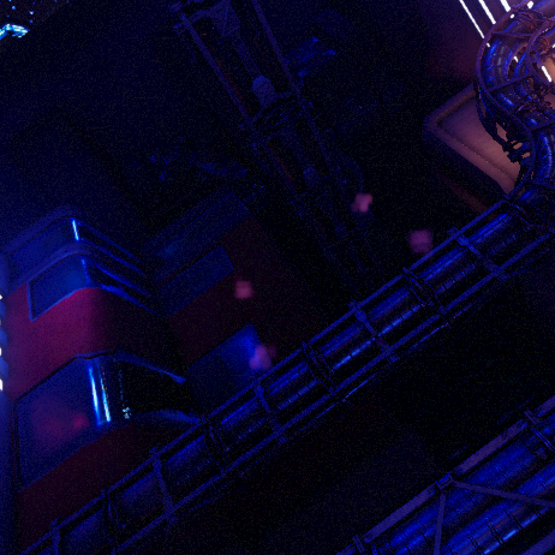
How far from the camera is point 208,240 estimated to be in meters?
35.3

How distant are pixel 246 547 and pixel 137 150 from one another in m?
58.3

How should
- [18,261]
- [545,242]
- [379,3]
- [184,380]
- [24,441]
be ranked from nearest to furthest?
[545,242] → [24,441] → [184,380] → [18,261] → [379,3]

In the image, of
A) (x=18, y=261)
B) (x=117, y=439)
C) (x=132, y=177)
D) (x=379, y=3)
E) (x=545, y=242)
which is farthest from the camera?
(x=132, y=177)

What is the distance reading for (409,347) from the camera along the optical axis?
14.6m

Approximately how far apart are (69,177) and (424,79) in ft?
163

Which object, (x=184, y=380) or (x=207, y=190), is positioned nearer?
(x=184, y=380)

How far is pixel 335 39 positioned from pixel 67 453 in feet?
195

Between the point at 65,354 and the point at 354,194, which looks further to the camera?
the point at 354,194

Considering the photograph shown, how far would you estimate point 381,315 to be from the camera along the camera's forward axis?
48.7 feet

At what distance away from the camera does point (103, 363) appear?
2370 centimetres

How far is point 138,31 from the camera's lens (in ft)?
172

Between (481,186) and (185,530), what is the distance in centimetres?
2534

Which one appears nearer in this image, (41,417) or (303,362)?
(303,362)

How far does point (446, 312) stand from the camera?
13.4 metres

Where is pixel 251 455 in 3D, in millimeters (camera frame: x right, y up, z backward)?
(-861, -6578, -14567)

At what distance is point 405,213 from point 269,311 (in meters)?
29.1

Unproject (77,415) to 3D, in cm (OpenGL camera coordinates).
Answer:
(-1058, -737, -2223)

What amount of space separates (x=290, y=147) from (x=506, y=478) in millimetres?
14005

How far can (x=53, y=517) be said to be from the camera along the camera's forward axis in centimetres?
1975

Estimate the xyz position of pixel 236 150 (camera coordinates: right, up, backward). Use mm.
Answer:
(-5661, 18379, -56139)

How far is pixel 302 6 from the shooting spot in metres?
57.6

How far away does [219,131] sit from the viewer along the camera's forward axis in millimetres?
56670
